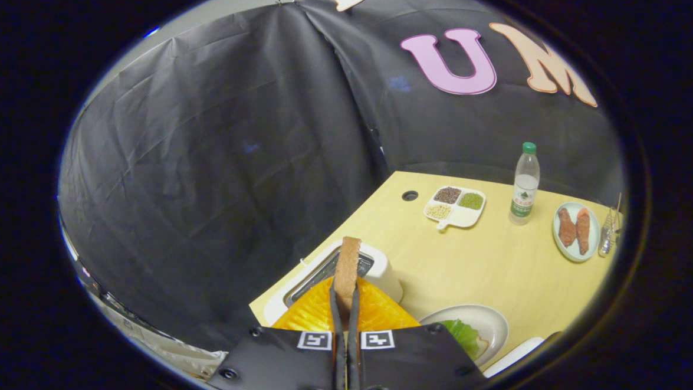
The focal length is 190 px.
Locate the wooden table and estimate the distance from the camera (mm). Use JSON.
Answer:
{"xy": [472, 261], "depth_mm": 319}

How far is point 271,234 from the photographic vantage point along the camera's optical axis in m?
0.683

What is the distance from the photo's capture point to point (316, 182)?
0.756 m

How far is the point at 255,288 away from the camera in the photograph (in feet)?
2.149

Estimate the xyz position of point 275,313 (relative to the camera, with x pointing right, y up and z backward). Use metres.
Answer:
(-0.097, -0.181, -0.201)

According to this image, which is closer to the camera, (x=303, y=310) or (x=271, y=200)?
(x=303, y=310)

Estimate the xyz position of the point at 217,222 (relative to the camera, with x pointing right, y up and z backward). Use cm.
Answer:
(-44.7, -10.3, -55.4)

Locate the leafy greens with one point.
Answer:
(463,334)

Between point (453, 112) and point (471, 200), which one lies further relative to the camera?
point (453, 112)

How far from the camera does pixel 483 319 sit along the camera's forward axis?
0.626ft

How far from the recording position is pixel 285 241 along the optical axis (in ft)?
2.353

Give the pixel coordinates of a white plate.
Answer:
(492, 320)

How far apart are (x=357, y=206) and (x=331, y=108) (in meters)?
0.501

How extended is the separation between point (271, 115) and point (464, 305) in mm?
807

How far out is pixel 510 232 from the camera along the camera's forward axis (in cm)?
32.3

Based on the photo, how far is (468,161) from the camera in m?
0.597

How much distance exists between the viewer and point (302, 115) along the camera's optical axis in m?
0.665

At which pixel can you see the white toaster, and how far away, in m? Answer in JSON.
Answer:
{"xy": [386, 268], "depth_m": 0.234}

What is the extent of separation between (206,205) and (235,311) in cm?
56.4

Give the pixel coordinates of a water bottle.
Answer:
[524,185]

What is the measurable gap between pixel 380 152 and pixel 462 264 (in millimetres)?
643
